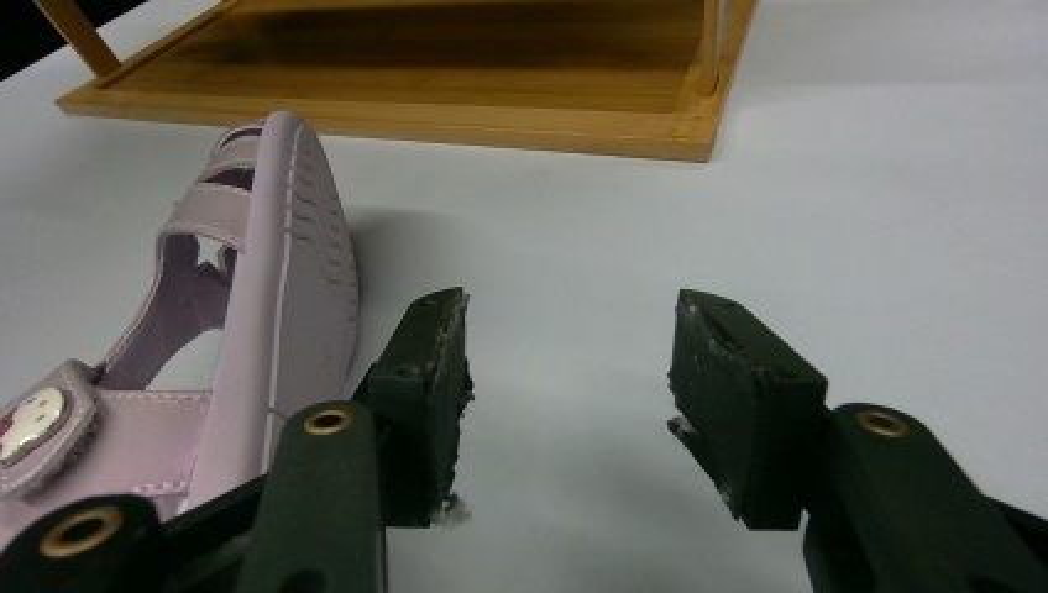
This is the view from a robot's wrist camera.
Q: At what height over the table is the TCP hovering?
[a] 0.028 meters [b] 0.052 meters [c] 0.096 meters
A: b
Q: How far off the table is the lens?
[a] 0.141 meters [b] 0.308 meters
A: a
